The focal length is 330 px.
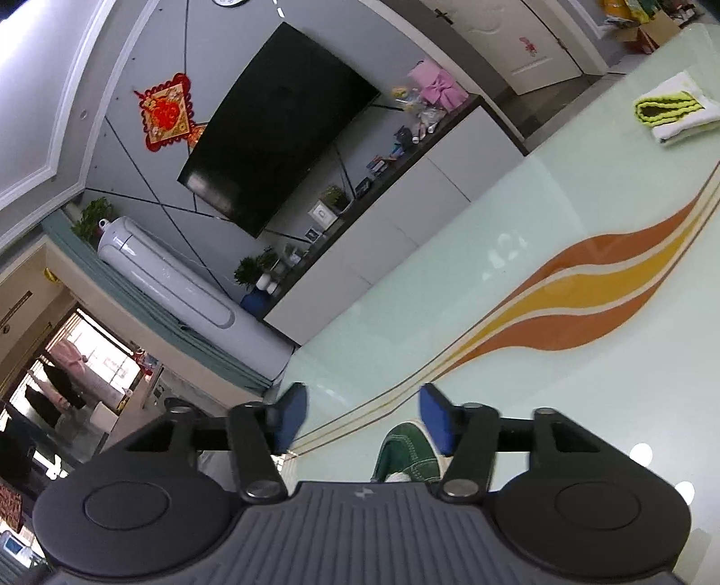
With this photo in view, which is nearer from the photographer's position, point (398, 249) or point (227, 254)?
point (398, 249)

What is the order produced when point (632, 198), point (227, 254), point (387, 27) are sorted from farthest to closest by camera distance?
point (227, 254)
point (387, 27)
point (632, 198)

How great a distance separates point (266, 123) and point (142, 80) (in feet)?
3.772

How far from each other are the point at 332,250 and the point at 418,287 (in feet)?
4.687

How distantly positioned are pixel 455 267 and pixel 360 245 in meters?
1.427

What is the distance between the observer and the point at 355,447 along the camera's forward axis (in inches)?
18.14

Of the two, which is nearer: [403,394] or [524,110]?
[403,394]

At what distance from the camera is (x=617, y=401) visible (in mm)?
212

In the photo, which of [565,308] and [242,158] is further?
[242,158]

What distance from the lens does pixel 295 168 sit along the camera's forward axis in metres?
1.930

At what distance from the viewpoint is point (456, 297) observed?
50.5 cm

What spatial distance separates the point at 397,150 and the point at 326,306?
1095 mm

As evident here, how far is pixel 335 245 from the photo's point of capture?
6.425 feet

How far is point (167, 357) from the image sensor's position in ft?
7.758

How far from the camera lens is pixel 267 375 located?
246.4 cm

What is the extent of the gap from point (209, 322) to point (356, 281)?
1140 millimetres

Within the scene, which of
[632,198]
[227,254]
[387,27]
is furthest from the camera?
[227,254]

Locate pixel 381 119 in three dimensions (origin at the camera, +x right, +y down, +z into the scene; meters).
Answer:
(0.118, -1.167, 1.808)

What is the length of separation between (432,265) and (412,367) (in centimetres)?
22.8

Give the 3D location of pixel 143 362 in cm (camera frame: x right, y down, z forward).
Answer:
(-212.0, 49.7, 273.6)

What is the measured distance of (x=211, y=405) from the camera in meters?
2.645

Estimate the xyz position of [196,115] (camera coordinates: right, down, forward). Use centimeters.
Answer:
(-112.8, -133.0, 180.1)

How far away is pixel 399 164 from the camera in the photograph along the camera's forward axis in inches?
66.93
